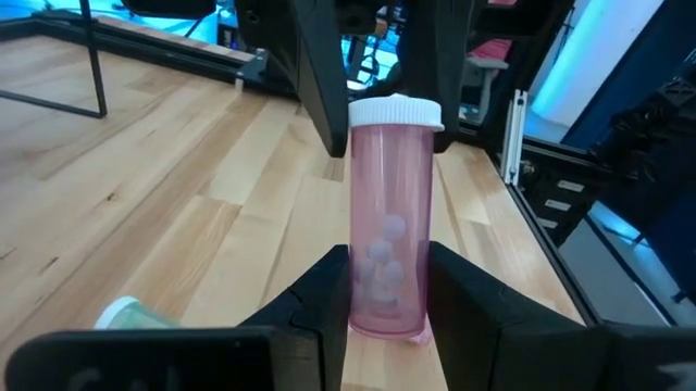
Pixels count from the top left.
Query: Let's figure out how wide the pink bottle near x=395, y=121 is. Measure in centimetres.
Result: My estimate is 2.1 centimetres.
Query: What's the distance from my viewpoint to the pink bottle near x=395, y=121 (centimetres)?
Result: Its depth is about 8.7 centimetres.
